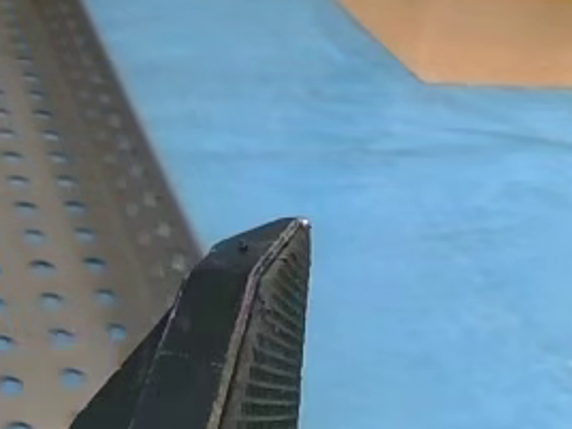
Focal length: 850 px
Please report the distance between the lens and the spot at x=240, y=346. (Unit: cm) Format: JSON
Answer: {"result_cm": 7.7}
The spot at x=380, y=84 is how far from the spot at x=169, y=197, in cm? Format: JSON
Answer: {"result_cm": 18.4}
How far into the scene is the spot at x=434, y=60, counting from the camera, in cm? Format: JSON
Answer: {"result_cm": 45.9}
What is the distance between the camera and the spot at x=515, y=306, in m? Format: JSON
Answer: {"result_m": 0.277}
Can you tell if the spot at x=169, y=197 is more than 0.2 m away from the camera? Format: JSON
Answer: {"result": true}
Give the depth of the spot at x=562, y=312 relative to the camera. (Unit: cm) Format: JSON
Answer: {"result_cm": 28.1}
